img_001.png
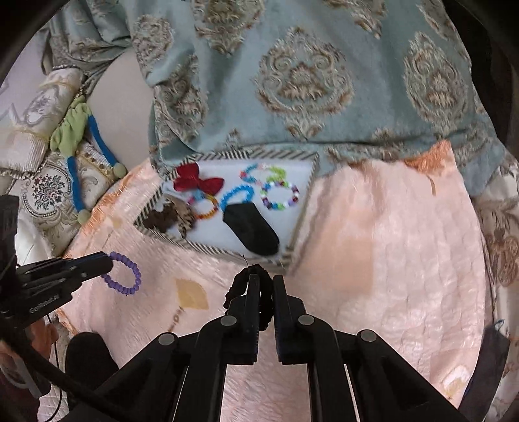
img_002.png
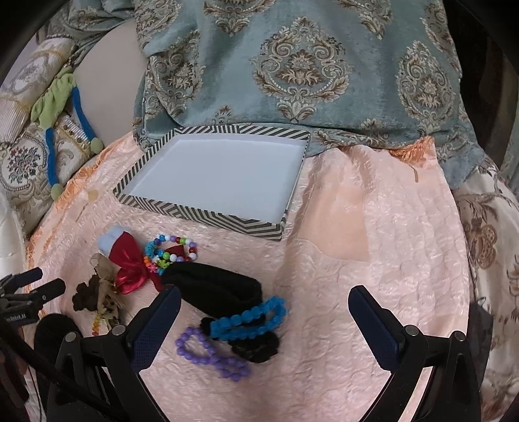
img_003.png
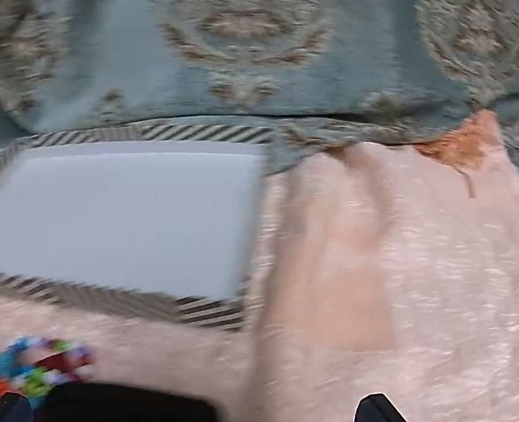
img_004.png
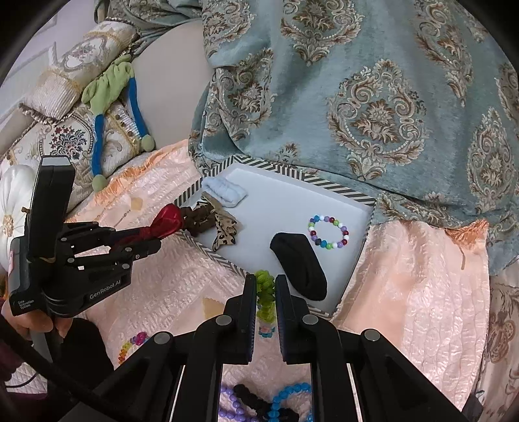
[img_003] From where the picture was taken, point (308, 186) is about 36.2 centimeters away.
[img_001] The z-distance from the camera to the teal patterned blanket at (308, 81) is 31.1 centimeters.
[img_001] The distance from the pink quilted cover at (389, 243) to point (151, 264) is 38.4 centimeters.
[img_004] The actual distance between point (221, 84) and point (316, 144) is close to 26.2 centimeters.
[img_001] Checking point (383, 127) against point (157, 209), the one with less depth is point (383, 127).
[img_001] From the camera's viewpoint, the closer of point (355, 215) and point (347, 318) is point (347, 318).
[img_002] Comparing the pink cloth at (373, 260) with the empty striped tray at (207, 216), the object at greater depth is the empty striped tray.
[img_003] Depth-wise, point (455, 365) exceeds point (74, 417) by 7.1 centimeters.
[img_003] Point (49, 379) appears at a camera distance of 20.2 centimeters.
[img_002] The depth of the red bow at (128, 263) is 21.6 centimeters.
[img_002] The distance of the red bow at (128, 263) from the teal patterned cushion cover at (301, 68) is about 47.2 centimeters.
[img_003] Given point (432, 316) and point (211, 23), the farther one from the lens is point (211, 23).
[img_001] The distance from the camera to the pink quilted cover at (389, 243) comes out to 23.2 centimeters.
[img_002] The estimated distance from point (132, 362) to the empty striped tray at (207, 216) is 21.3 centimeters.
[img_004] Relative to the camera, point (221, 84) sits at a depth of 37.0 centimeters.
